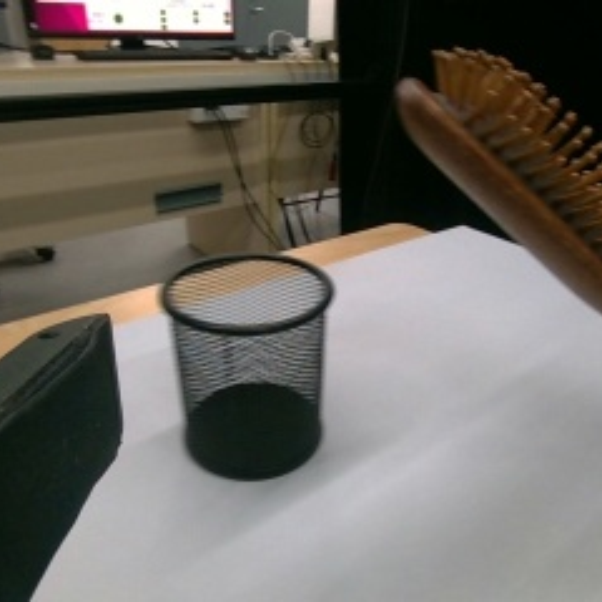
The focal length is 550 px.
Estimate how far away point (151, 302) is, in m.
0.506
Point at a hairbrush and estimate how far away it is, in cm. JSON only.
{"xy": [492, 131], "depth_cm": 19.1}
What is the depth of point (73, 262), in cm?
204.0
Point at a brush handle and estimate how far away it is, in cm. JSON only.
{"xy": [452, 149], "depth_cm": 19.1}
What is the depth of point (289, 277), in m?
0.312
